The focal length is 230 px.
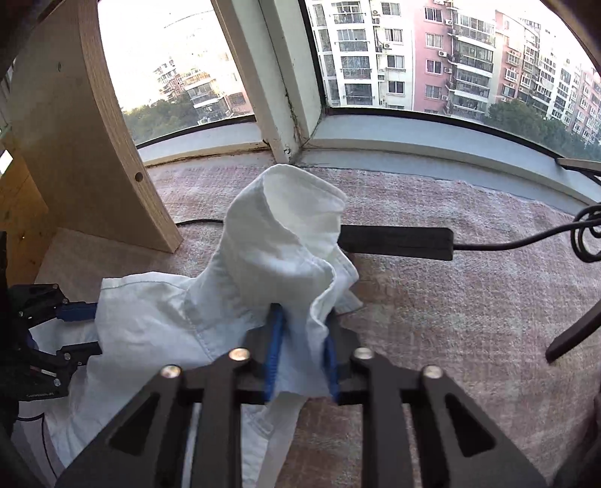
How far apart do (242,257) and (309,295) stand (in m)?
0.03

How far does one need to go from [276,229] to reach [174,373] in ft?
0.23

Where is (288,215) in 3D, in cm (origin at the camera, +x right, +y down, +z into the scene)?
(-0.5, -1.6, 10.4)

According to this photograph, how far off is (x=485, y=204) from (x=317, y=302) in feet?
0.55

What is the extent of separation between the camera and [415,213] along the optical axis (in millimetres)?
155

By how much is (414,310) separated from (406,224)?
0.06 m

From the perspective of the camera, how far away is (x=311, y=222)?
111 millimetres

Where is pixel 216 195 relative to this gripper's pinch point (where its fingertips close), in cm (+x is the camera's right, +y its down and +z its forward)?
(-8.1, -9.1, 8.2)

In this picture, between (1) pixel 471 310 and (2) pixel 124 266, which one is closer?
(1) pixel 471 310

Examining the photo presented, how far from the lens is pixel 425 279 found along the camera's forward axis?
0.415ft

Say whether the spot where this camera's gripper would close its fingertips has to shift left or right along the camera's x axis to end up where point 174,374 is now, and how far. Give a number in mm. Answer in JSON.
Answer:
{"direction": "left", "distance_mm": 44}

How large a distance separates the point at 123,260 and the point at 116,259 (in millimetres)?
19

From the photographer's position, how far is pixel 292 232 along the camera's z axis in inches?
3.94

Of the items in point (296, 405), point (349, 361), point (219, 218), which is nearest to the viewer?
point (349, 361)

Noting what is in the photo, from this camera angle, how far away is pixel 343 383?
0.07 m

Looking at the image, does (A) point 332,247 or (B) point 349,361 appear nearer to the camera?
(B) point 349,361

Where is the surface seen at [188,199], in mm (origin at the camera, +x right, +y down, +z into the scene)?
(-117, -55, 220)

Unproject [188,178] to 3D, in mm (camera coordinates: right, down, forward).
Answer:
(-134, -87, 245)

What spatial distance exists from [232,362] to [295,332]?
0.125 feet

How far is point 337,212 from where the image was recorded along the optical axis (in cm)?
11.6

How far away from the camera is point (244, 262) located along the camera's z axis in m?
0.10

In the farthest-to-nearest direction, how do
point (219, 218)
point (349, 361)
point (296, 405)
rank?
point (219, 218) → point (296, 405) → point (349, 361)

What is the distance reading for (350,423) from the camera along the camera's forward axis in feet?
0.30

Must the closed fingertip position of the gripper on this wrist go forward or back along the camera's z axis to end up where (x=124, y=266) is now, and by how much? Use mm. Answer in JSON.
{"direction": "forward", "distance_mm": 63}

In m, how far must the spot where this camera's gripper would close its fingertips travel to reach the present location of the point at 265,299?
0.03

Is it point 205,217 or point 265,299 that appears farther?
point 205,217

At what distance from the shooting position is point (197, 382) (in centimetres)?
6.5
